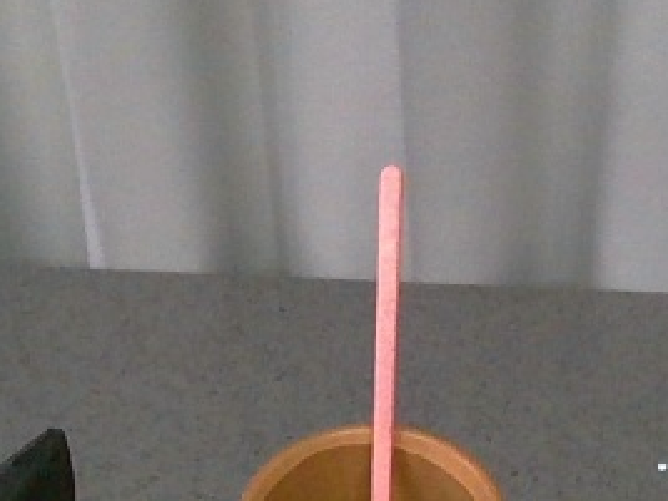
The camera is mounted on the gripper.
**depth from camera for the point at (x=360, y=454)
A. 0.33 m
B. 0.57 m**
A

**Find the distance between the point at (x=559, y=41) and the camera.
A. 0.28 m
B. 1.22 m
C. 0.13 m
D. 0.58 m**
D

**Give me the range from the camera to the point at (x=437, y=140).
A. 0.29 m
B. 1.26 m
C. 0.61 m**
C

**depth from camera for the point at (x=432, y=125)
A. 2.70 m
B. 0.28 m
C. 1.27 m
D. 0.60 m**
D

**Does the point at (x=489, y=36) fall at a range of less than 0.7 m from the camera?
A. No
B. Yes**
B

